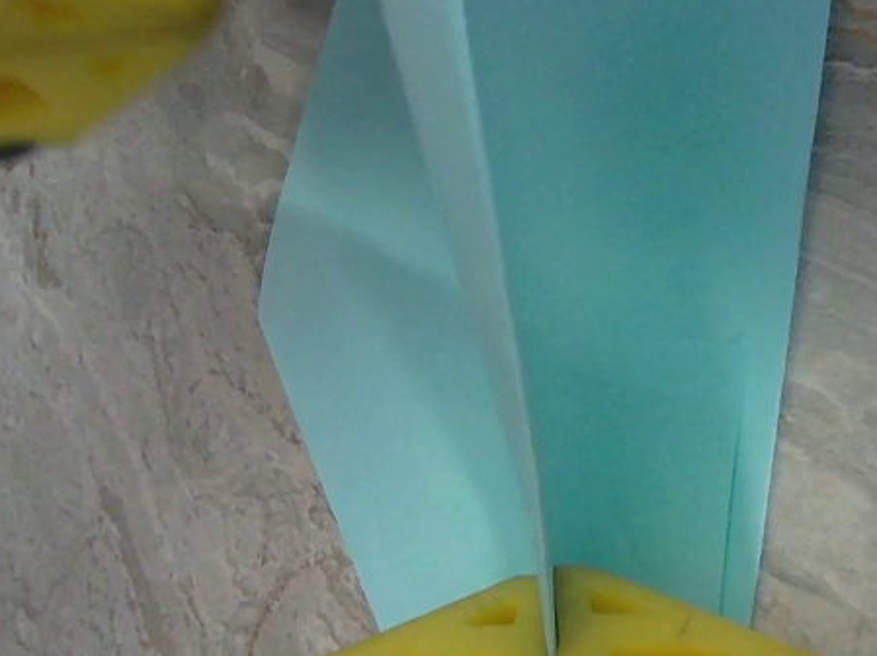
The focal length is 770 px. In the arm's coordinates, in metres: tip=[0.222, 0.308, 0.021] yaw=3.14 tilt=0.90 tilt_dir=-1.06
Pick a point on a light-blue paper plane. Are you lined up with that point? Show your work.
Light-blue paper plane: at (530, 280)
Spot straight below the gripper: (579, 607)
Gap right in the picture ≈ -0.003 m
Gap up in the picture ≈ 0.044 m
Picture right, in the arm's axes = (cos(yaw), sin(yaw)) = (cos(3.14), sin(3.14)) = (-1.000, 0.002)
Picture up, in the arm's axes = (-sin(yaw), cos(yaw)) = (-0.002, -1.000)
Move = gap right × picture right + gap up × picture up = -0.003 × (-1.000, 0.002) + 0.044 × (-0.002, -1.000) = (0.003, -0.044) m
New position = tip + move = (0.222, 0.308) + (0.003, -0.044) = (0.225, 0.264) m
Length of the move = √(0.003² + (-0.044)²) = 0.044 m
Lined up (within 0.02 m)? 0.044 ≥ 0.02, so no
